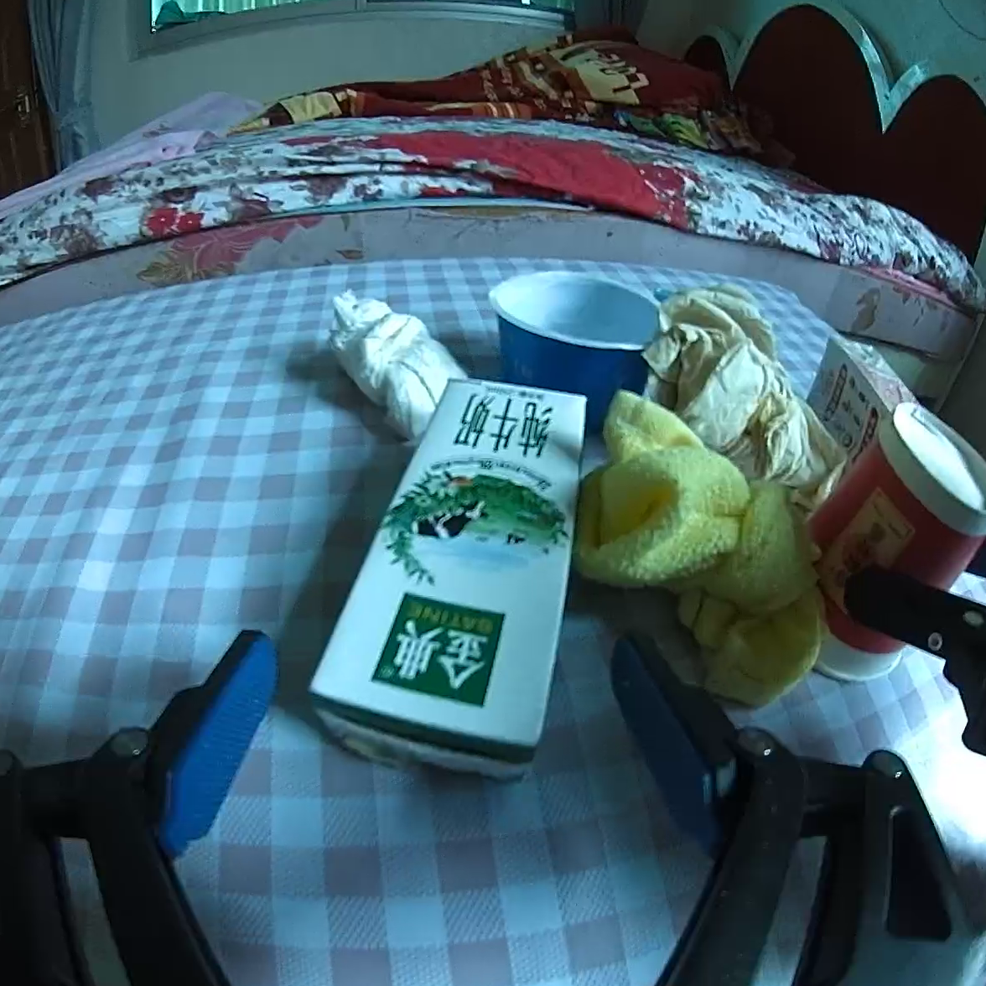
Query: If the gripper picked up the blue cup, would it bring it closer to the camera or farther from the camera to place it at the yellow cloth @ (698, 543)?
Result: Closer
Query: Is the green-and-white milk carton @ (464, 568) found to the left or right of the yellow cloth @ (698, 543) in this wrist-cam image?
Result: Left
Query: depth relative to the camera, the floral cover @ (455, 174) vs the blue cup: farther or closer?
Result: Farther
